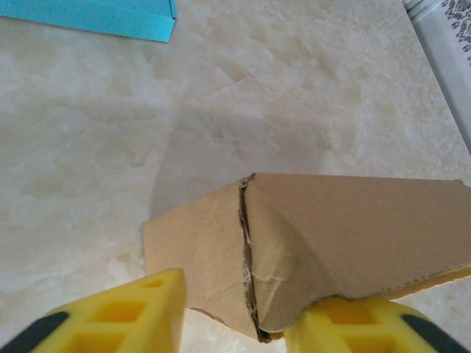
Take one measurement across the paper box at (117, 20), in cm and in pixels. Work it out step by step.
Actual size ≈ 12.0 cm
Opposite edges: (32, 20), (176, 20)
Apparent size = 176 − 32 = 144 px
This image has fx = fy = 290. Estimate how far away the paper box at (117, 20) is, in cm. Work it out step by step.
Depth = focal length × actual size / apparent size = 290 × 12.0 / 144 = 24.2 cm
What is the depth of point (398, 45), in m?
0.554
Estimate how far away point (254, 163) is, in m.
0.299
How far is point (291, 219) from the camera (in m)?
0.086
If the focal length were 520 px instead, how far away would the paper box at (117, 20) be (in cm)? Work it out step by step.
Depth = focal length × actual size / apparent size = 520 × 12.0 / 144 = 43.3 cm
